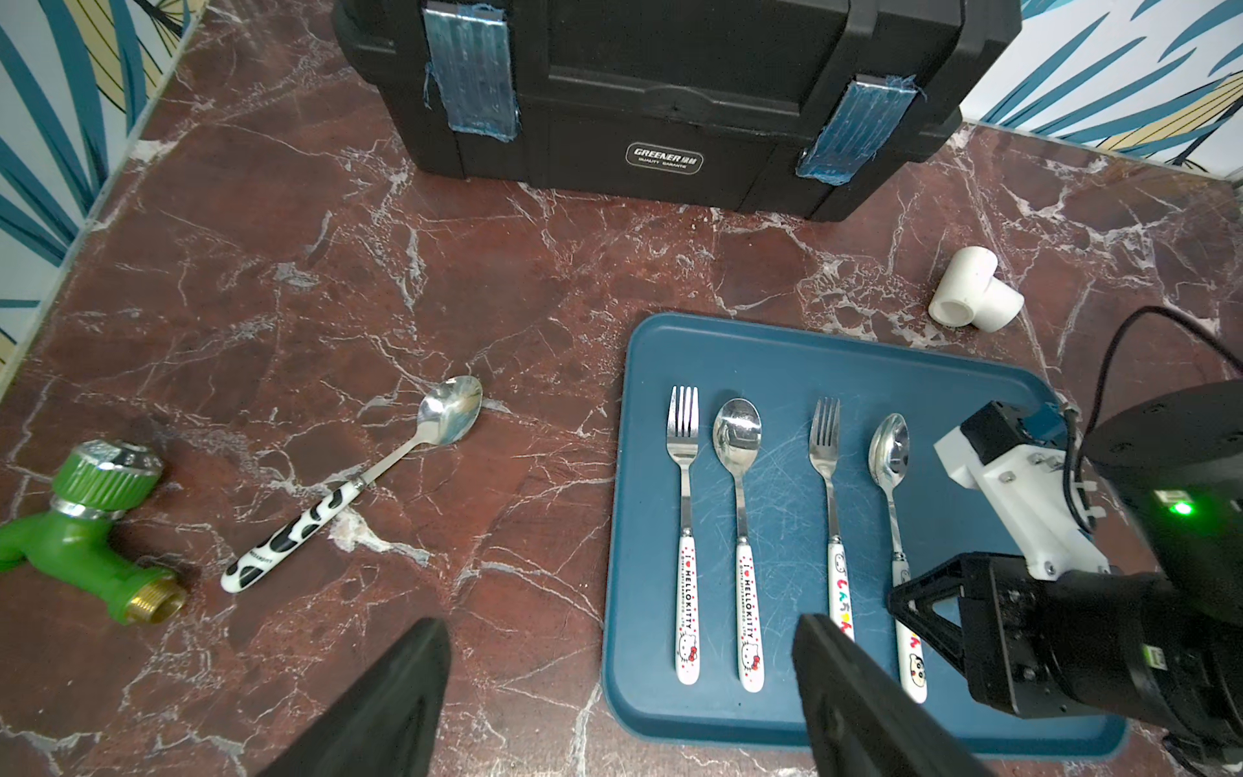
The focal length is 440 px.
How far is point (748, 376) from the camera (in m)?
0.35
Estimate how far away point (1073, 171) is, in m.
0.48
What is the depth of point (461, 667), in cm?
26.8
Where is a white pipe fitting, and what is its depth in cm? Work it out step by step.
Pixel: (973, 298)
Edge pixels: (967, 324), (998, 259)
Size in the image = sqrt((998 - 967)^2 + (324 - 259)^2) = 72 px
Real size ≈ 6.3 cm
Distance = focal length * real size / size in the image = 440 * 6.3 / 72 = 38.5 cm
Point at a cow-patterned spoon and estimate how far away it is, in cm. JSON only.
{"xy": [450, 406], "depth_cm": 28.3}
